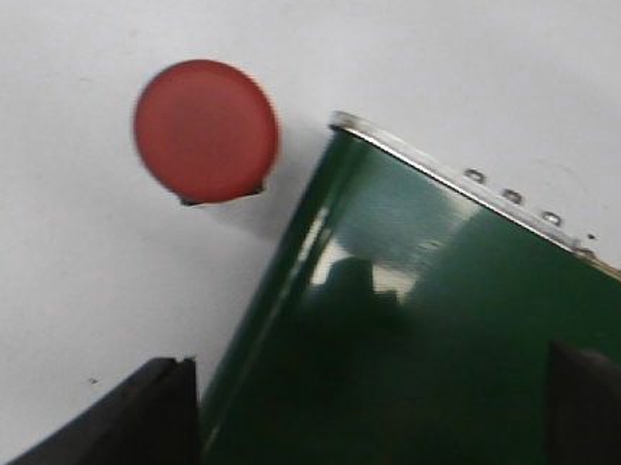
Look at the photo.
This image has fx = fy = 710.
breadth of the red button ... 3.7 cm.
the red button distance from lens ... 19.2 cm.
